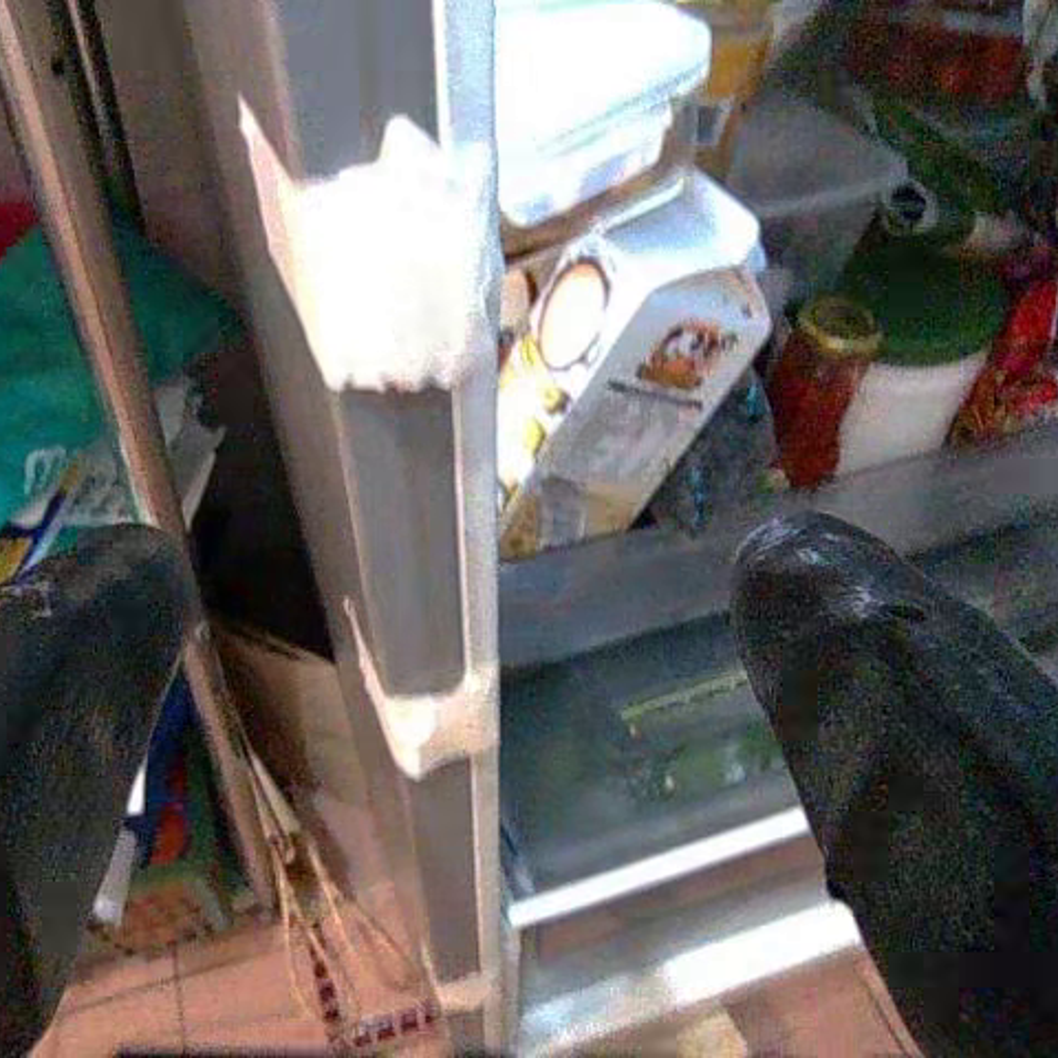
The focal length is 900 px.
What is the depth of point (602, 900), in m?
0.43
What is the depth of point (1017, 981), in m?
0.06
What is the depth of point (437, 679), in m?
0.23
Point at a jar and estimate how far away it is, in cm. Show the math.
Location: (832, 342)
Endpoints: (785, 473), (847, 299)
Apparent size = √((847 - 785)² + (473 - 299)²) = 185 px
True size ≈ 8.7 cm
Depth = focal length × true size / apparent size = 900 × 8.7 / 185 = 42.3 cm
